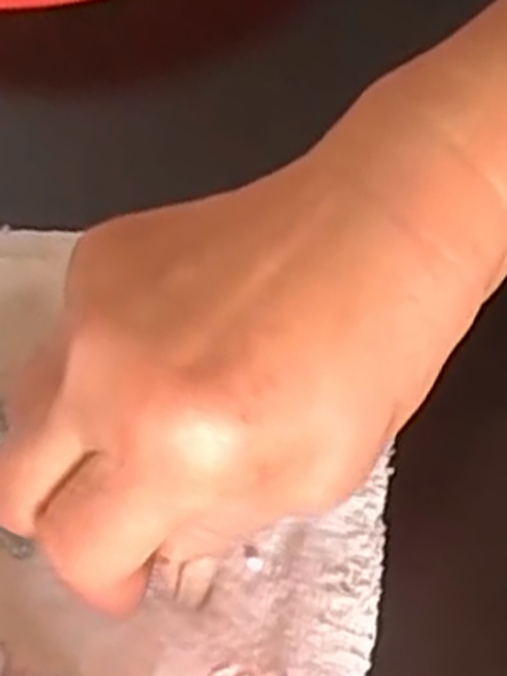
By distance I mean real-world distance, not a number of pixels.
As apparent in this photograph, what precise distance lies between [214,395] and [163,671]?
0.10 meters

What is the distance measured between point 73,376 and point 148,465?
1.03 inches

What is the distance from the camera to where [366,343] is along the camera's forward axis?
8.99 inches

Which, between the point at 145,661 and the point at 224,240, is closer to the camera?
the point at 224,240

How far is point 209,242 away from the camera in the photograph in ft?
0.78

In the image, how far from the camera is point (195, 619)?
0.28 metres

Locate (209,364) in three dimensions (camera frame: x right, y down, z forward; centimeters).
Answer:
(-0.9, 0.5, 21.5)

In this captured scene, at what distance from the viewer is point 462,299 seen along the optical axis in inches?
9.33

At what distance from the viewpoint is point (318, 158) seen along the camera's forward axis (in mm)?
253

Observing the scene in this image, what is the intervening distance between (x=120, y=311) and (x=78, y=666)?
0.341 feet

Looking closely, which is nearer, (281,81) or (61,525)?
(61,525)

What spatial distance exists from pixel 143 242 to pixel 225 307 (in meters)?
0.03

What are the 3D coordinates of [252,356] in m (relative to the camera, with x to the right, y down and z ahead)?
(0.000, 0.004, 0.217)

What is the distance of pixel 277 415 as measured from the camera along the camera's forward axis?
21.8cm

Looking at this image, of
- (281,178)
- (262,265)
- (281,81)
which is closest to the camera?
(262,265)

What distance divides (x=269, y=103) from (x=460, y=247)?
0.22 m

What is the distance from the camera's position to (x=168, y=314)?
0.23 metres

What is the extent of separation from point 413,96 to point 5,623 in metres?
0.17

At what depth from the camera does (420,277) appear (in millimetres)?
231

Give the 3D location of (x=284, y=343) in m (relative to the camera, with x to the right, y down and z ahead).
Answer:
(0.006, 0.001, 0.221)

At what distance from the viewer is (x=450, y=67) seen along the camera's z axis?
0.832 feet

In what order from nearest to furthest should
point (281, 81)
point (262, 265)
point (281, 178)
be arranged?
point (262, 265) → point (281, 178) → point (281, 81)

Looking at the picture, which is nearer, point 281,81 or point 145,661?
point 145,661
